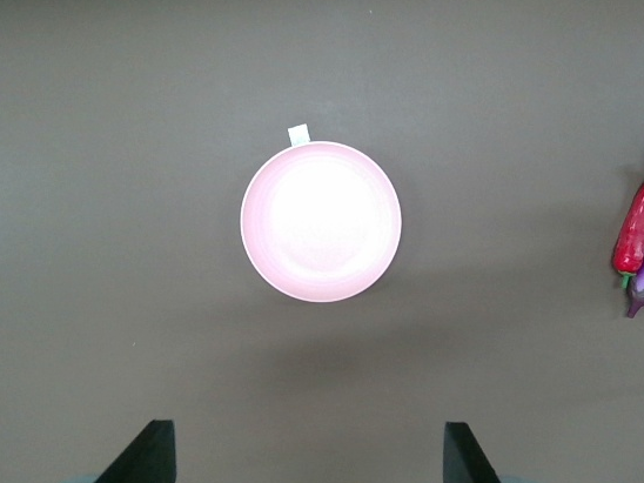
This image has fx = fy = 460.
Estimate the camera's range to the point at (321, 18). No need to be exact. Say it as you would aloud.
Fifty-six centimetres
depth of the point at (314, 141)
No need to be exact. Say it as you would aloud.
Fifty-six centimetres
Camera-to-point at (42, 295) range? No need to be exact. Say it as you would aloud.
Sixty-one centimetres
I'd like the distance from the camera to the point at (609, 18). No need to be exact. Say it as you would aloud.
Fifty-five centimetres
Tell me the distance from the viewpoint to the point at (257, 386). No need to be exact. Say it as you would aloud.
Sixty-one centimetres
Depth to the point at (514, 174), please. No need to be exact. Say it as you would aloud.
Fifty-seven centimetres
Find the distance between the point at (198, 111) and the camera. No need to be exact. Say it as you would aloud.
Fifty-eight centimetres
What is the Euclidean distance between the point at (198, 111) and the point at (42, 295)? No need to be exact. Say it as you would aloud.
Thirty-two centimetres
